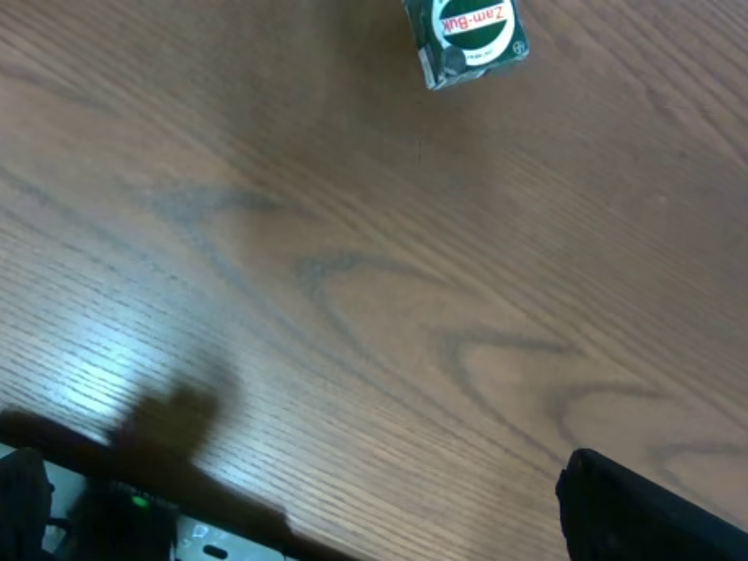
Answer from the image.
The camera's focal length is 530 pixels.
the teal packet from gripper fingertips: 315 mm
